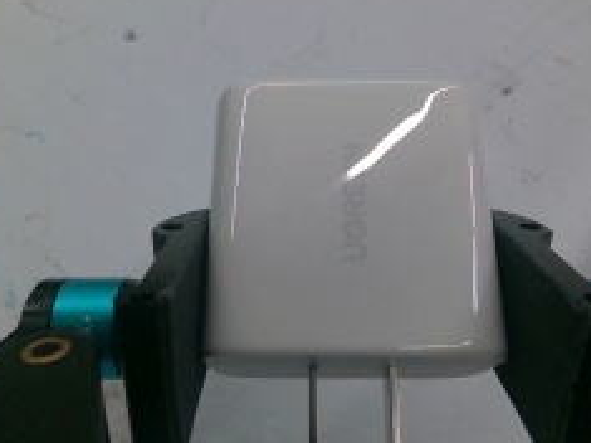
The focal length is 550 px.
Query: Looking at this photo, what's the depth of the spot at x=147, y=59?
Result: around 22 centimeters
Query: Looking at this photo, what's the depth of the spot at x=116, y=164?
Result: around 19 centimeters
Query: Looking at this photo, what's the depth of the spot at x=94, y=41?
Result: around 22 centimeters
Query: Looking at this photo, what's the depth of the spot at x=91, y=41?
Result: around 22 centimeters
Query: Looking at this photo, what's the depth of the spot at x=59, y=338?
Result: around 7 centimeters
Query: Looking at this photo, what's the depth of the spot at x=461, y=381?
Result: around 15 centimeters
